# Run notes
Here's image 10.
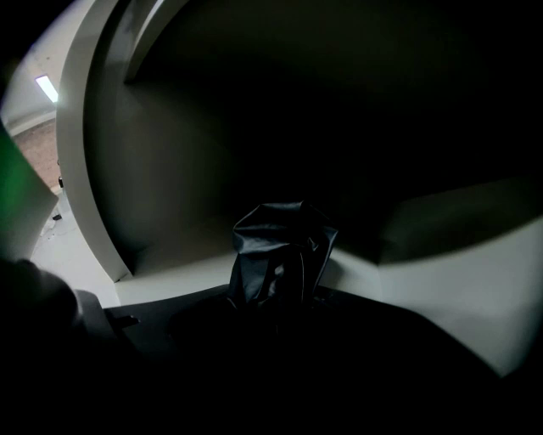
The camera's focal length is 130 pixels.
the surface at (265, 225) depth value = 9.4 centimeters
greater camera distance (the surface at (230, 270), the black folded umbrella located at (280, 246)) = The surface at (230, 270)
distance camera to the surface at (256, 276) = 8.6 centimeters
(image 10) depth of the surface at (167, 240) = 14.6 centimeters
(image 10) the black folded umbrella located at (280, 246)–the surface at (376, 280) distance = 17.3 centimeters
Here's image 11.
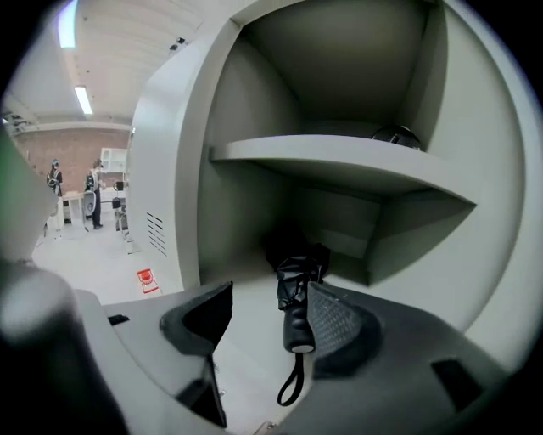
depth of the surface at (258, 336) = 11.9 centimeters
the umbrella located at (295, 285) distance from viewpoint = 15.6 centimeters
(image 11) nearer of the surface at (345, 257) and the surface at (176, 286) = The surface at (176, 286)
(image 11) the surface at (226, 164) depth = 18.9 centimeters
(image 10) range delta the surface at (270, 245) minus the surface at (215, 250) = -6.3 centimeters
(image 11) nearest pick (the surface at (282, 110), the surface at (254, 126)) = The surface at (254, 126)
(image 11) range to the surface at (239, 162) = 21.1 centimeters
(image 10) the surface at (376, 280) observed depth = 14.5 centimeters
